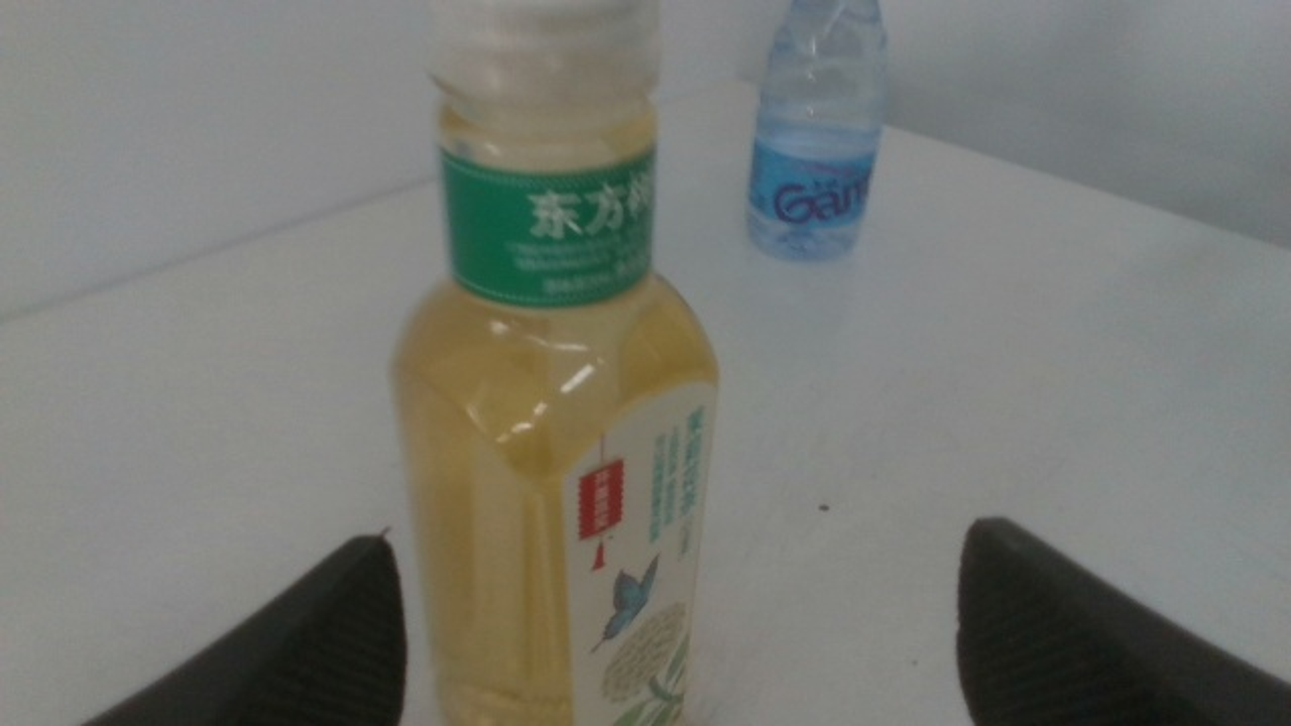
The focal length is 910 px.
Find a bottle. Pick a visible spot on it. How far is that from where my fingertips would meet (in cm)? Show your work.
Where the fingertips would meet: at (675, 600), depth ≈ 11.9 cm
Bottle: at (822, 103), depth ≈ 43.2 cm
Forward = object depth − fingertip depth = 43.2 − 11.9 = 31.3 cm
Right of the fingertips ≈ 8.0 cm
Down from the fingertips ≈ -15.3 cm
Distance = √(forward² + right² + down²) = √(31.3² + 8.0² + (-15.3)²) = 35.7 cm
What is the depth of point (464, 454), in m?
0.176
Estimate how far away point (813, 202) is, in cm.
46.1
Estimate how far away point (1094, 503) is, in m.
0.343
